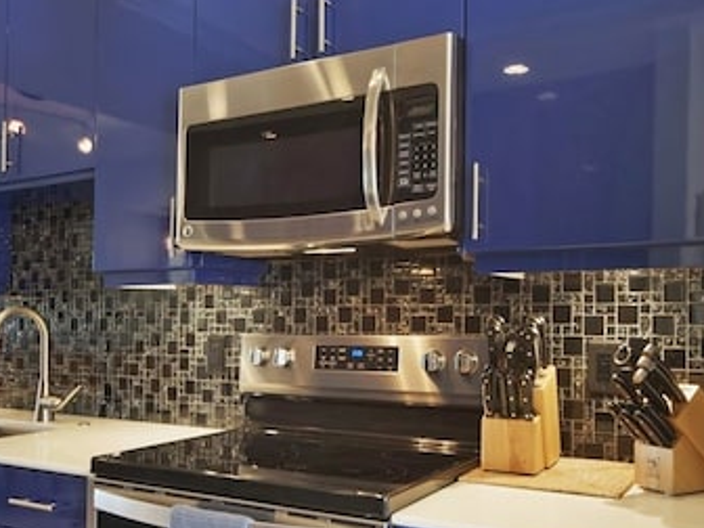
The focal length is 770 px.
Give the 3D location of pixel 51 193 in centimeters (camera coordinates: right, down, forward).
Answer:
(-105, -24, 269)

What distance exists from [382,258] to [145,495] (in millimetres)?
858

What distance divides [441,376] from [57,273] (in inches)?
60.5

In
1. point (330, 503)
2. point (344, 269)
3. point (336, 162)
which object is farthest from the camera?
point (344, 269)

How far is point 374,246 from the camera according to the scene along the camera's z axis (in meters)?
1.84

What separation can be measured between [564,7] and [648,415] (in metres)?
0.81

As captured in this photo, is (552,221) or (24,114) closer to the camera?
(552,221)

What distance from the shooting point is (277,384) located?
2.13 meters

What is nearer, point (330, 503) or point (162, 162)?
point (330, 503)

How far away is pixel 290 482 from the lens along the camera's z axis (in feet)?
4.81

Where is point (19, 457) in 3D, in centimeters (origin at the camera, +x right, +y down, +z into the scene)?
(-82, 48, 187)

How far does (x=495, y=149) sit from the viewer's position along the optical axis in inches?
63.8

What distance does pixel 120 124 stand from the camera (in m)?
2.17

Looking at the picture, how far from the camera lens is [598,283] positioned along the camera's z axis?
1.81 meters

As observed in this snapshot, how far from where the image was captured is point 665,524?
1288 mm

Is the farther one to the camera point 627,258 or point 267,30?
point 267,30

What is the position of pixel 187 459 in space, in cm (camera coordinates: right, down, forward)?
(-37, 44, 169)

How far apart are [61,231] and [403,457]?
5.25ft

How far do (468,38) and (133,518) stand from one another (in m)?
1.24

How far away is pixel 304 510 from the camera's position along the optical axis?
1.42 metres

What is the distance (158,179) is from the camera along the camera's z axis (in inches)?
82.2

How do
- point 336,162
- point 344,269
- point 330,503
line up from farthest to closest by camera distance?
1. point 344,269
2. point 336,162
3. point 330,503

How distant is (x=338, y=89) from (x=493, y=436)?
33.1 inches
